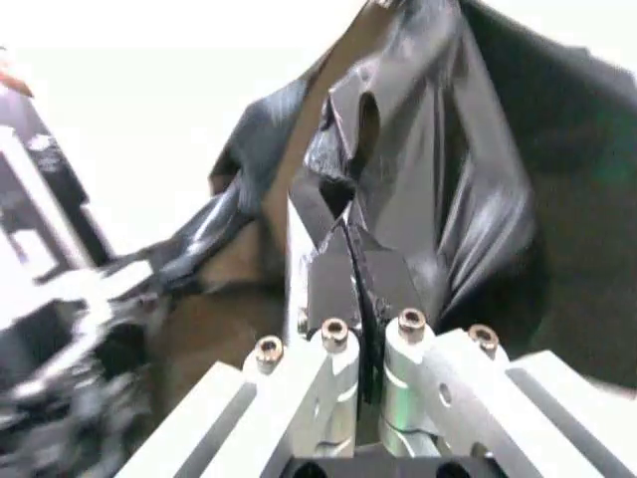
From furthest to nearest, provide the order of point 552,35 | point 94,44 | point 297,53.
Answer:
1. point 94,44
2. point 297,53
3. point 552,35

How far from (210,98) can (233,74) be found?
0.167ft

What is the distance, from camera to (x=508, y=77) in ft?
0.919

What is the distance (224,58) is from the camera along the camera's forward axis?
40.1 cm

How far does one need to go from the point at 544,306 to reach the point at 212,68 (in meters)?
0.443

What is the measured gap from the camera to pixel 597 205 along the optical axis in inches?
11.45

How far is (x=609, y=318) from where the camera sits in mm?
322

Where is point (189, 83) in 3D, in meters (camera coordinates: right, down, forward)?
(-0.171, -0.160, 0.442)

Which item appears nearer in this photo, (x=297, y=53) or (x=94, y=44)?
(x=297, y=53)

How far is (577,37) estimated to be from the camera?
0.825 feet

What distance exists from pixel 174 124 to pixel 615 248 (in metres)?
0.543

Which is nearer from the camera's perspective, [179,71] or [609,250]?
[609,250]

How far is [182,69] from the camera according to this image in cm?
43.8

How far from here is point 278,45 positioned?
1.184 feet

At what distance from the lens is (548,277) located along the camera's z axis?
0.332 metres

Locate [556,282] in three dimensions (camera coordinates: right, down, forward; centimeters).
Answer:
(24.9, 3.3, 33.0)

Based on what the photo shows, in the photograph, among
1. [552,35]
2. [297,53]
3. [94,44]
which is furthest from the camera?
[94,44]

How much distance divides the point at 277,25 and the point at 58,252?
3.379 feet

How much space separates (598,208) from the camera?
291 mm

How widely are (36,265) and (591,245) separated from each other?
50.69 inches

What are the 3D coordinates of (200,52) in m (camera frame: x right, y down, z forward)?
(-0.146, -0.179, 0.413)

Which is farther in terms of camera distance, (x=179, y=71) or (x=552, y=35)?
(x=179, y=71)

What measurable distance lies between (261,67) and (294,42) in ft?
0.170
